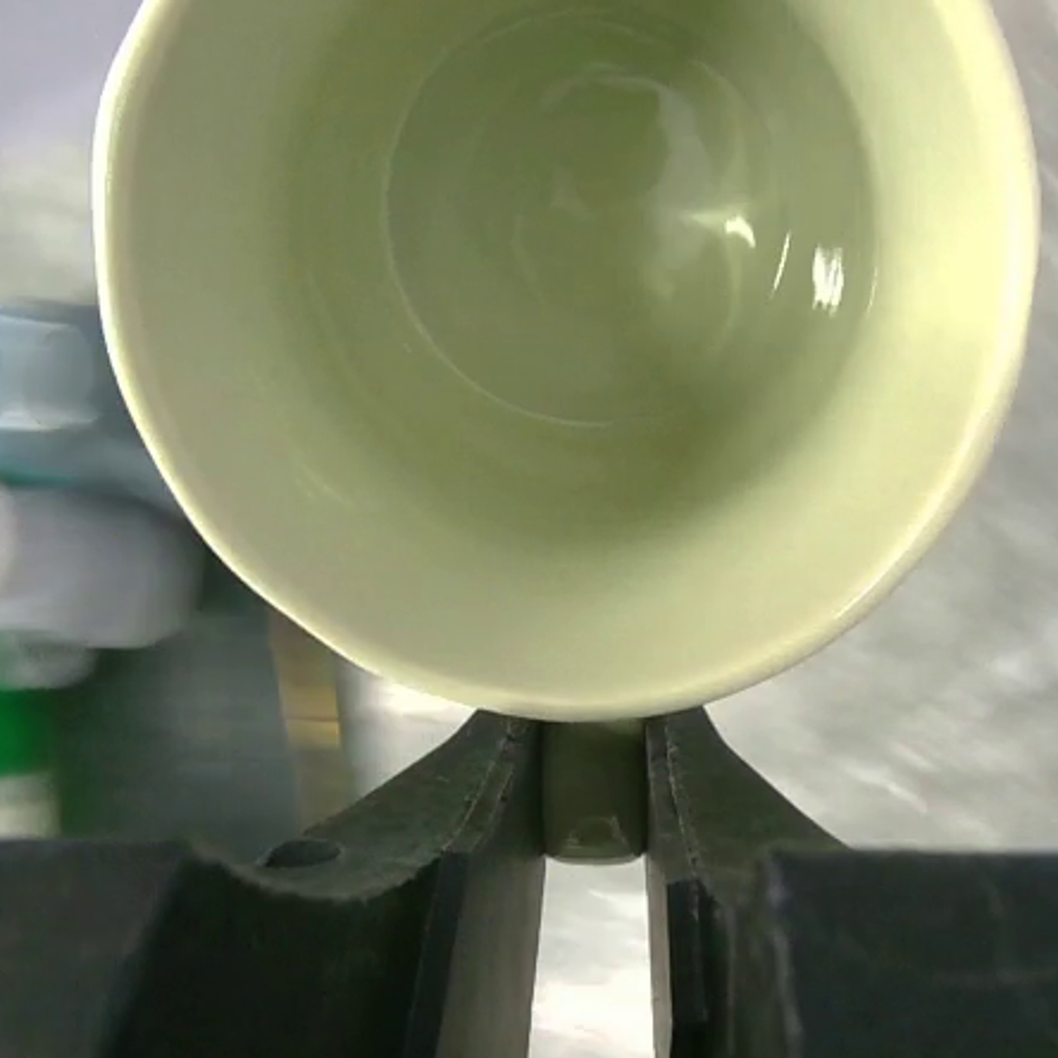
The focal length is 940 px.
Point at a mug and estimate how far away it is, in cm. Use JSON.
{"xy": [568, 344], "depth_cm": 16.3}
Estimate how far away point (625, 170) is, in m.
0.15
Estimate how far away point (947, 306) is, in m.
0.11
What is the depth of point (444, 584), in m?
0.12
